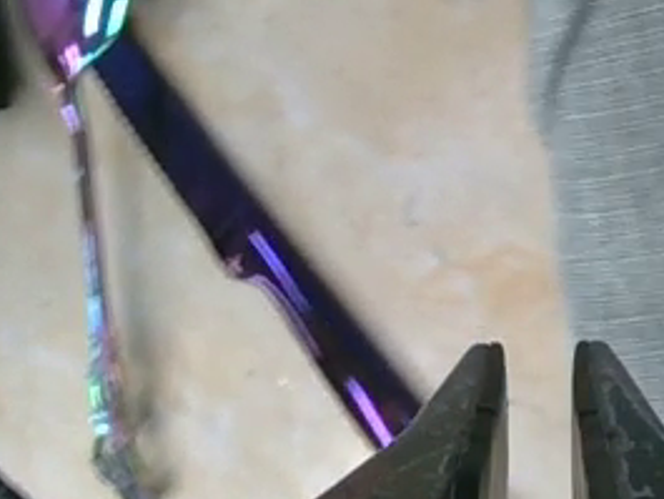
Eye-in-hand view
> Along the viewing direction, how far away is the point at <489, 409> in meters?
0.121
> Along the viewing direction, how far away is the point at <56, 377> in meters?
0.358
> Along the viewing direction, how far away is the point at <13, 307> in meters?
0.362
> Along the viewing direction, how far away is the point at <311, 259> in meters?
0.270
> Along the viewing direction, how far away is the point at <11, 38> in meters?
0.322
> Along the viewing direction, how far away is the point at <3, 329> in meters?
0.370
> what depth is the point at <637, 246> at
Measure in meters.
0.198
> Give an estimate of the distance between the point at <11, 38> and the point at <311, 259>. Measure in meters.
0.114
